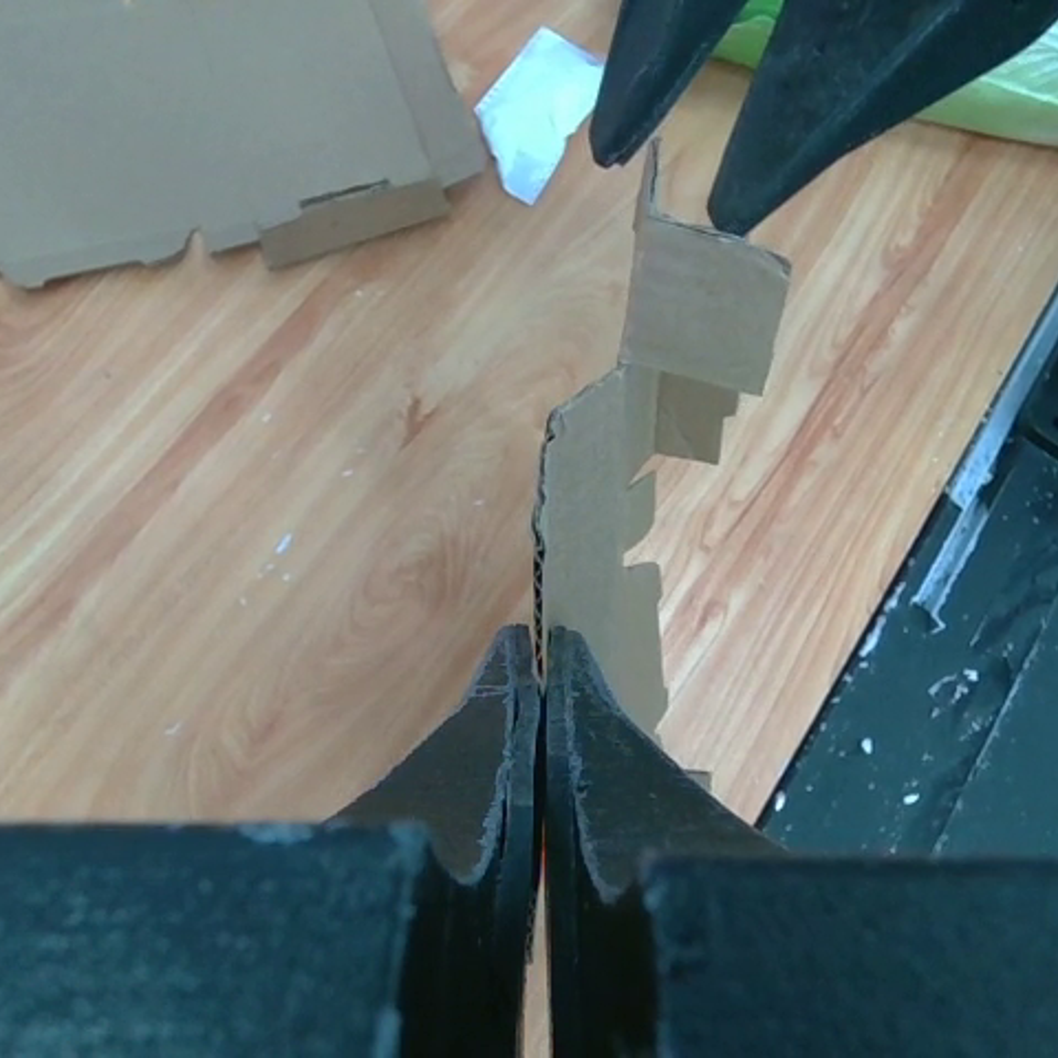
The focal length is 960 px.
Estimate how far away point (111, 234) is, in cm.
39.4
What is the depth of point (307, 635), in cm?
36.2
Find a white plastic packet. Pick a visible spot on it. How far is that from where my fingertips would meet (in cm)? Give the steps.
Where the fingertips would meet: pixel (541, 650), depth ~ 14.9 cm
White plastic packet: pixel (536, 104), depth ~ 45.0 cm
Ahead = object depth - fingertip depth = 45.0 - 14.9 = 30.1 cm
Right of the fingertips ~ -0.5 cm
Down from the fingertips ~ -22.3 cm
Total distance = sqrt(ahead**2 + right**2 + down**2) = sqrt(30.1**2 + (-0.5)**2 + (-22.3)**2) = 37.5 cm
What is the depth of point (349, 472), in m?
0.384
